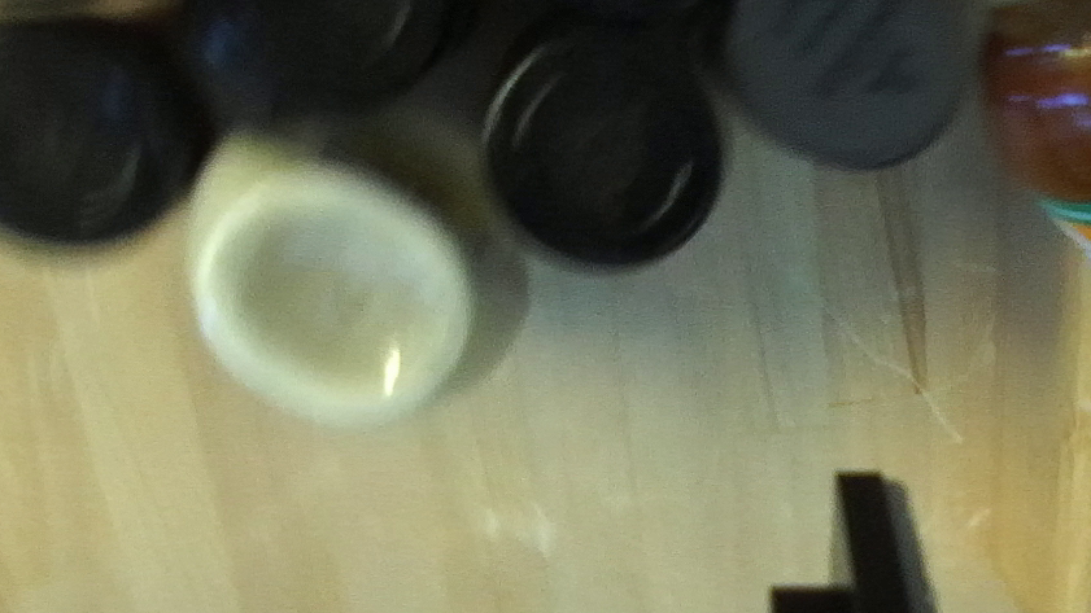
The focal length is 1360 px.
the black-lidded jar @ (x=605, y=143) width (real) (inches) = 1.7
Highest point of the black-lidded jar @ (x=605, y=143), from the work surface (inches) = 4.3
